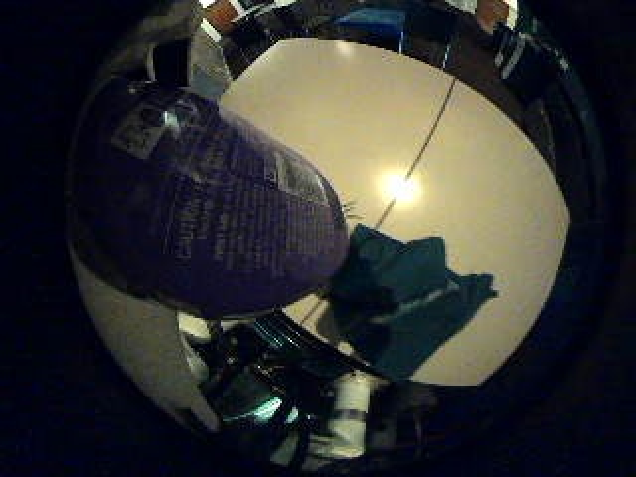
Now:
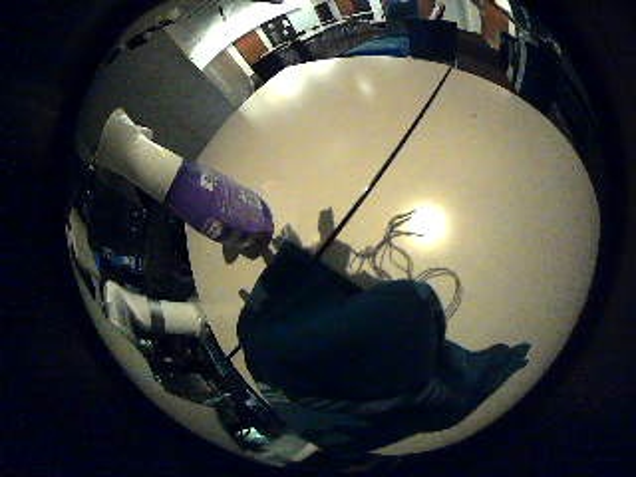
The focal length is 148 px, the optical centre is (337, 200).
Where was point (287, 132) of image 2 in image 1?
[321, 130]
